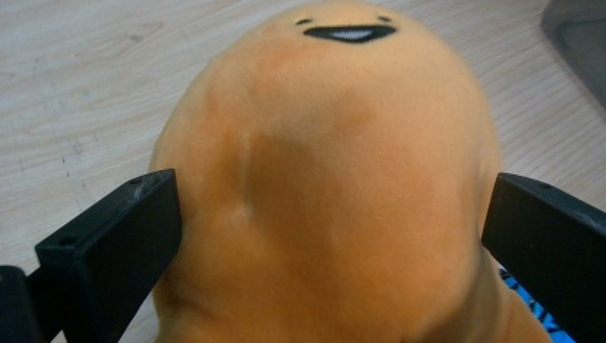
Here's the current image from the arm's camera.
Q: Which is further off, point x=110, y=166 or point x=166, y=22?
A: point x=166, y=22
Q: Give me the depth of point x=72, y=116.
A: 0.191 meters
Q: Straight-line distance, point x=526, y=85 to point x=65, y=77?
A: 0.309 meters
